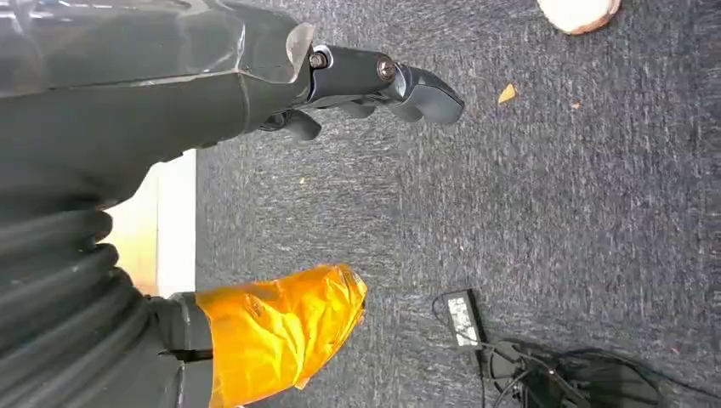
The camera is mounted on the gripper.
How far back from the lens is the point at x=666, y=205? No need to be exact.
53 cm
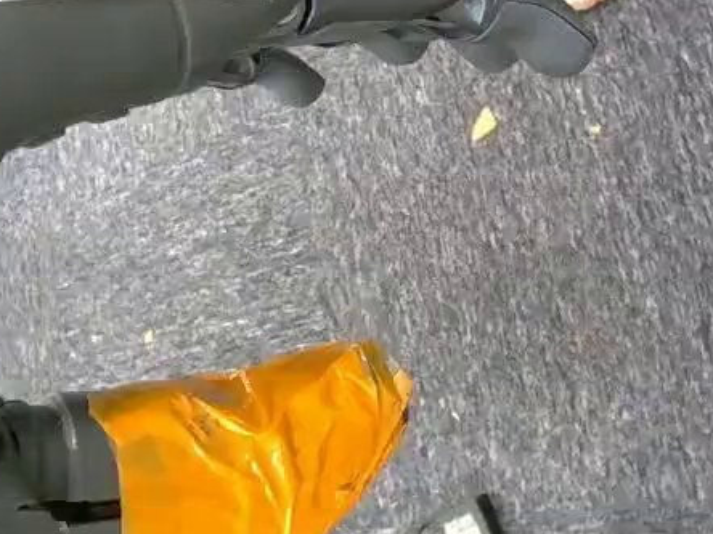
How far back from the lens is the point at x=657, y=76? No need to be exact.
61 cm
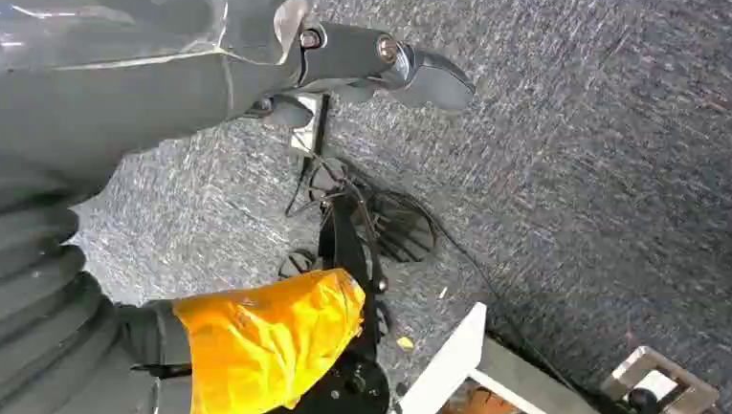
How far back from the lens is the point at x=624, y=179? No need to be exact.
57 cm
